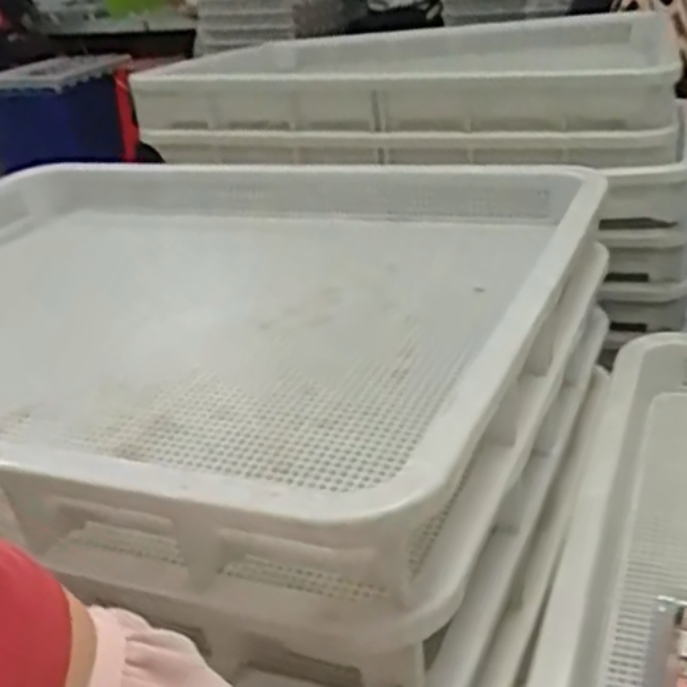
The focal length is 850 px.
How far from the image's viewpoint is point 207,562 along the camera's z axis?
0.398 metres

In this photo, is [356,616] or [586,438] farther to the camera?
[586,438]

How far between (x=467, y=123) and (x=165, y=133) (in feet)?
1.167

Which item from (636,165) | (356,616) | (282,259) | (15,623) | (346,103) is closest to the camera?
(15,623)

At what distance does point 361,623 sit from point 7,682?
0.167 m

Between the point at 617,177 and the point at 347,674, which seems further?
the point at 617,177

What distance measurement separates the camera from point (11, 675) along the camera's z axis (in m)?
0.249

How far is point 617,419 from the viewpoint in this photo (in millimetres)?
647

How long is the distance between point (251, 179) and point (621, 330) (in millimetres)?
453

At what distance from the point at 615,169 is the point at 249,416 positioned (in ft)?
1.659

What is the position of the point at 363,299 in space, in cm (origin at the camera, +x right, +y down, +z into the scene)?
(1.5, -3.2, 62.7)

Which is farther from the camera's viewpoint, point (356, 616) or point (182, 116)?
point (182, 116)

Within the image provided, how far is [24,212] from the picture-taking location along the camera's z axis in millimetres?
878

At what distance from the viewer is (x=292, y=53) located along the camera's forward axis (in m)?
1.364

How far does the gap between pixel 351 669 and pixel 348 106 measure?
66.4 cm

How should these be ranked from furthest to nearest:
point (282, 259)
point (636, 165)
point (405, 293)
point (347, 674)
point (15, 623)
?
point (636, 165) → point (282, 259) → point (405, 293) → point (347, 674) → point (15, 623)

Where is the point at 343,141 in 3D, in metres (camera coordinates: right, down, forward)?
(0.000, -0.216, 0.930)

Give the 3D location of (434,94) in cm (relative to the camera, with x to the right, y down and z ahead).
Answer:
(10.0, -27.4, 95.1)

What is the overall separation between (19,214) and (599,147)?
1.909 ft

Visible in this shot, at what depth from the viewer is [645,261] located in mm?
926

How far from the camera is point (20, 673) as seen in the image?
25.2cm

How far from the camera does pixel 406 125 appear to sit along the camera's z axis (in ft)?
3.098

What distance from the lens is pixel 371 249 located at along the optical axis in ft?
2.318
